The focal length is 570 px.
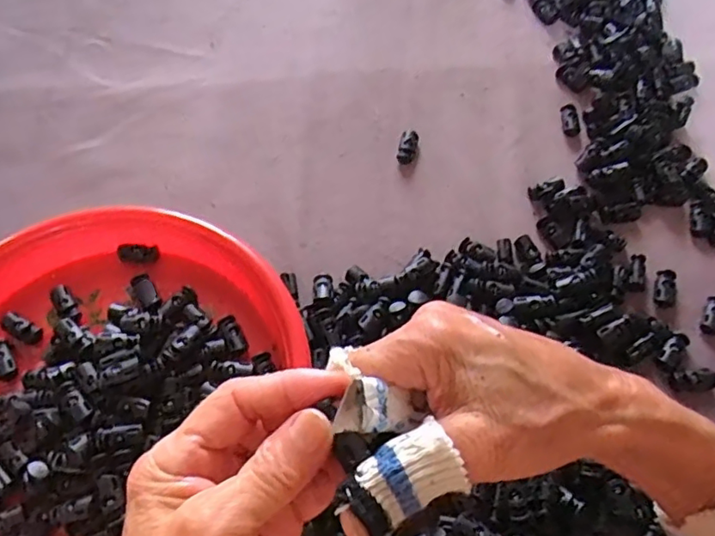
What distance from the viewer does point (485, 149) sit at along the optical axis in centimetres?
46.3

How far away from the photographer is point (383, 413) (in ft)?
0.683

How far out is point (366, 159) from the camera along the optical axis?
1.485 ft

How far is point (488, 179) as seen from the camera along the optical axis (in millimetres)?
448

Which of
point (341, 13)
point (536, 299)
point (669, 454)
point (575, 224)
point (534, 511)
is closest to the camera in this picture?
point (669, 454)

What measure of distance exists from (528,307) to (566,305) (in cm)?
3.0

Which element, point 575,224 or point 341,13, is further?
point 341,13

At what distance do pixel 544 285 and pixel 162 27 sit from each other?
16.08 inches

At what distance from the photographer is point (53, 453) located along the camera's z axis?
33.4cm

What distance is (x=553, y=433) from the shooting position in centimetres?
19.8

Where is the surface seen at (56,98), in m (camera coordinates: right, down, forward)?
(-0.252, -0.142, 0.474)

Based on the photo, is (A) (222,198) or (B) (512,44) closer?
(A) (222,198)

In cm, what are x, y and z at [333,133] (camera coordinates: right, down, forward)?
(-1.9, -10.9, 46.1)

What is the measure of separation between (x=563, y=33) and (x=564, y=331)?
298 millimetres

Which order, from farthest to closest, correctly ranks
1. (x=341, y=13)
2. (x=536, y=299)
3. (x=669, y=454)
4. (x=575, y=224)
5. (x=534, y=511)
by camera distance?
(x=341, y=13) → (x=575, y=224) → (x=536, y=299) → (x=534, y=511) → (x=669, y=454)

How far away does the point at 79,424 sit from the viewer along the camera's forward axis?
1.123ft

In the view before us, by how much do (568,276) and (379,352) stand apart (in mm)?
228

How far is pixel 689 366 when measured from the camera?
380 mm

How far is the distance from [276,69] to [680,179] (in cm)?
34.0

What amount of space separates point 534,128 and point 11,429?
1.423 ft

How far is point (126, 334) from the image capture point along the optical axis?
36.4cm

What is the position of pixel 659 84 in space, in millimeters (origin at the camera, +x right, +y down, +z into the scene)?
(258, -157, 485)

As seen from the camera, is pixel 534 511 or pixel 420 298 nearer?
pixel 534 511
